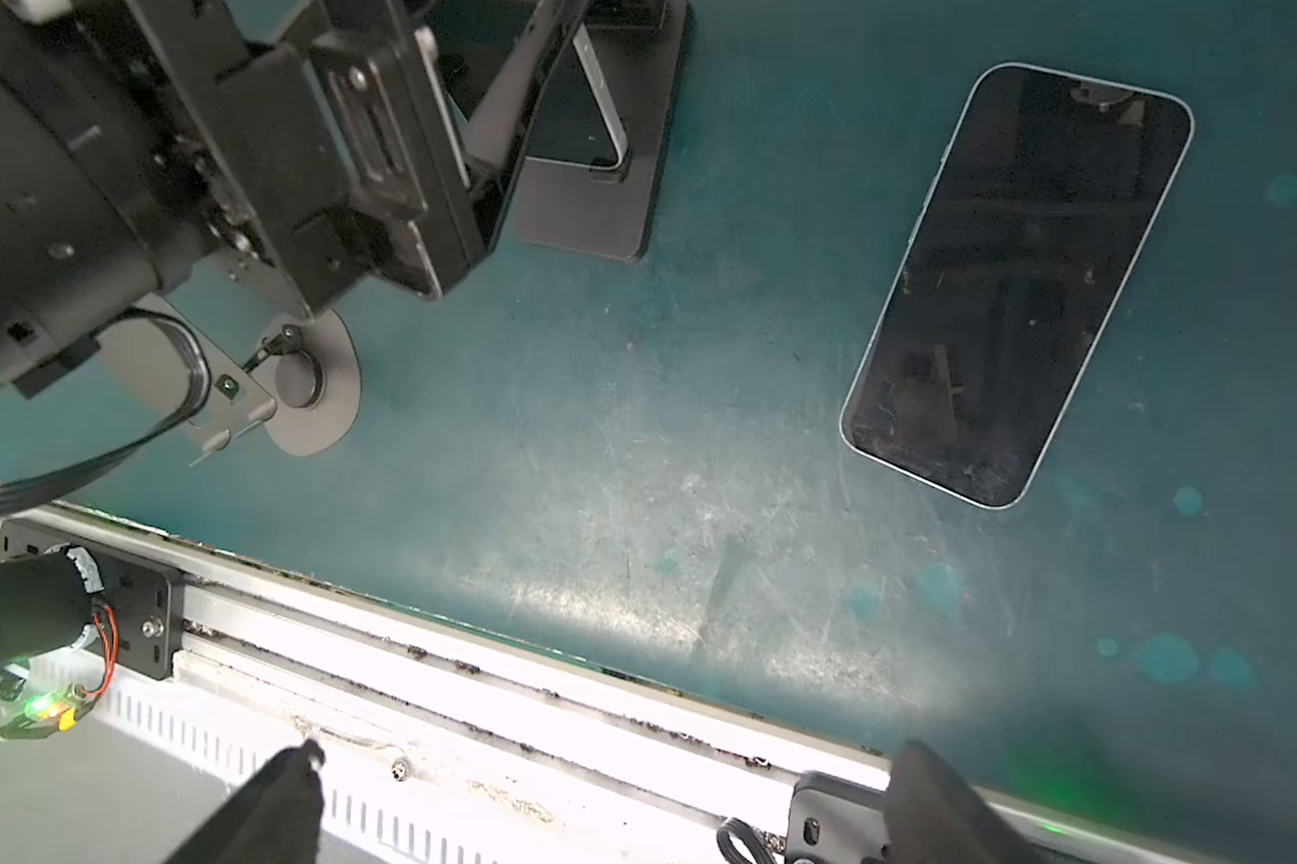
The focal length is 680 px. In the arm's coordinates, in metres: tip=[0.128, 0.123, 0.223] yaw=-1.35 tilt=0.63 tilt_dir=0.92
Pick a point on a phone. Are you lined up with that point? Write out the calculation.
Phone: pixel (584, 120)
Going straight down, the gripper lands at: (810, 526)
Offset right in the image ≈ -0.073 m
Offset up in the image ≈ 0.151 m
Image right, in the arm's axes = (cos(yaw), sin(yaw)) = (cos(-1.35), sin(-1.35)) = (0.219, -0.976)
Image up, in the arm's axes = (-sin(yaw), cos(yaw)) = (0.976, 0.219)
Move = offset right · image right + offset up · image up = -0.073 · (0.219, -0.976) + 0.151 · (0.976, 0.219) = (0.131, 0.104) m
Target = tip + move = (0.128, 0.123) + (0.131, 0.104) = (0.259, 0.227) m
Length of the move = √(0.131² + 0.104²) = 0.167 m
Lined up (within 0.02 m)? 0.167 ≥ 0.02, so no
